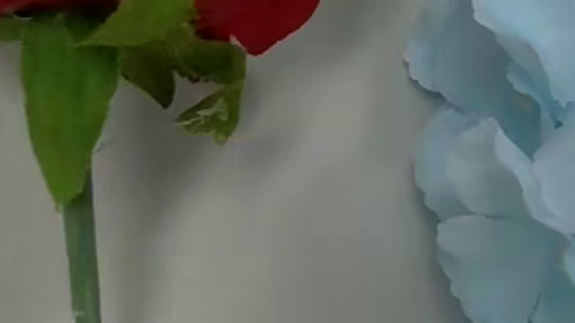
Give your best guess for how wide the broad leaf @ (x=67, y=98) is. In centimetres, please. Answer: 1.3 cm
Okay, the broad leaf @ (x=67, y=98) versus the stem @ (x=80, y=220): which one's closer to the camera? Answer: The broad leaf
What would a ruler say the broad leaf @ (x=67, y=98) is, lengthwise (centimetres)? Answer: 2.7 cm
